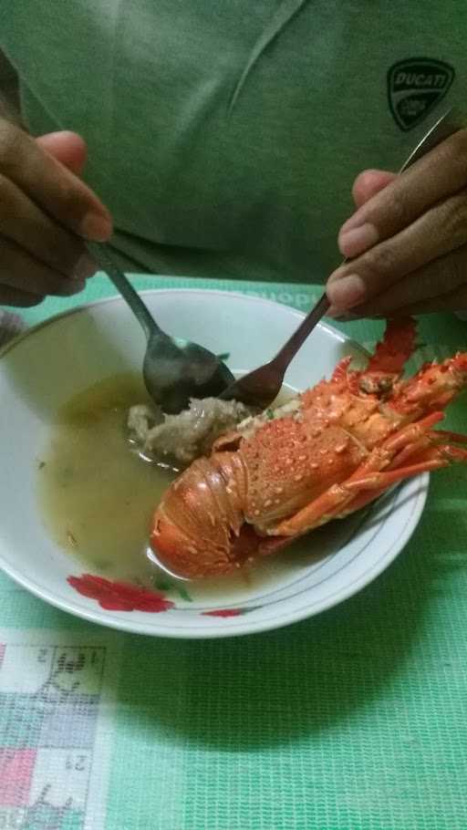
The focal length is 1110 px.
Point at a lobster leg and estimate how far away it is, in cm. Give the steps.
Pixel: (365, 480)
Edges: (274, 534), (441, 416)
Apparent size = sqrt((441 - 274)^2 + (534 - 416)^2) = 204 px
Real size: about 8.4 cm
Distance = focal length * real size / apparent size = 1110 * 8.4 / 204 = 45.7 cm
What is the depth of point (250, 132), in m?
0.603
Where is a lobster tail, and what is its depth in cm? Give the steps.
Pixel: (201, 518)
Edges: (179, 575), (226, 452)
Apparent size = sqrt((226 - 179)^2 + (575 - 452)^2) = 132 px
Real size: about 5.7 cm
Distance = focal length * real size / apparent size = 1110 * 5.7 / 132 = 47.9 cm
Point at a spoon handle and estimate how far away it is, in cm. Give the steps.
Pixel: (323, 305)
Edges: (279, 365), (454, 109)
Apparent size = sqrt((454 - 279)^2 + (365 - 109)^2) = 310 px
Real size: about 13.8 cm
Distance = focal length * real size / apparent size = 1110 * 13.8 / 310 = 49.4 cm
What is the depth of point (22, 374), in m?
0.505
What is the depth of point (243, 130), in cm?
60.2
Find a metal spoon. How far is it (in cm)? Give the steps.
Pixel: (166, 351)
Edges: (88, 243), (201, 397)
Apparent size = sqrt((201 - 88)^2 + (397 - 243)^2) = 191 px
Real size: about 9.0 cm
Distance = focal length * real size / apparent size = 1110 * 9.0 / 191 = 52.3 cm
